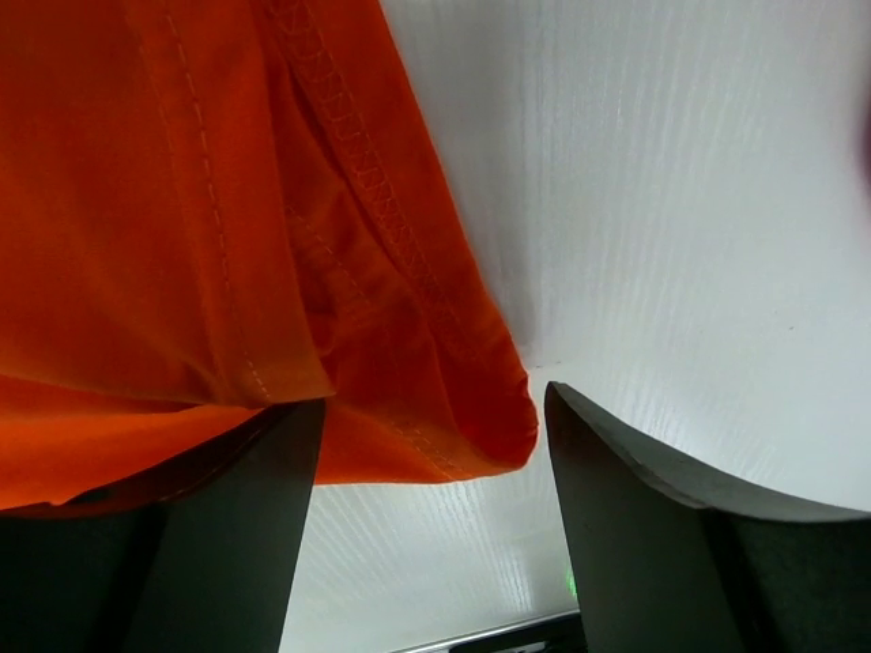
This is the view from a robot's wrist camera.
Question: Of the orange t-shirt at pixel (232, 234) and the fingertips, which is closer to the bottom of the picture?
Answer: the fingertips

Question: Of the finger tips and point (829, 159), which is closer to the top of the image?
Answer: point (829, 159)

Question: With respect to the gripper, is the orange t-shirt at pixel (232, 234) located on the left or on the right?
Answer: left

